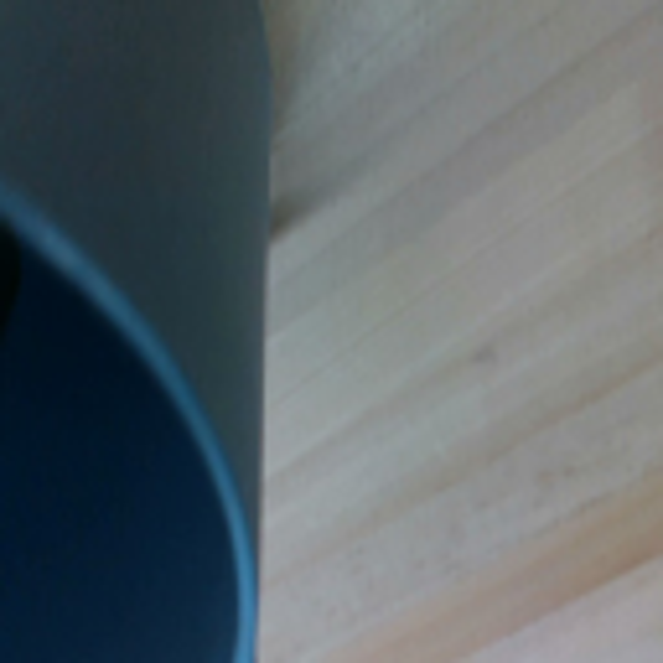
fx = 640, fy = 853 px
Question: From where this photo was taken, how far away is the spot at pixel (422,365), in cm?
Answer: About 18.9 centimeters

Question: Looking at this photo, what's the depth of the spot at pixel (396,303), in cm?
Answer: About 17.8 centimeters

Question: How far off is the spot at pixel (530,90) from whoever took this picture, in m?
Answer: About 0.152 meters

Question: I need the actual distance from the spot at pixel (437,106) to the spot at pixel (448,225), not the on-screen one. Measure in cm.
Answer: About 2.5 centimeters

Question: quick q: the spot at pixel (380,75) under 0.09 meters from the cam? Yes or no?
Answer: No

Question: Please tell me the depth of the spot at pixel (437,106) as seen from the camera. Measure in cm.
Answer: About 15.3 centimeters

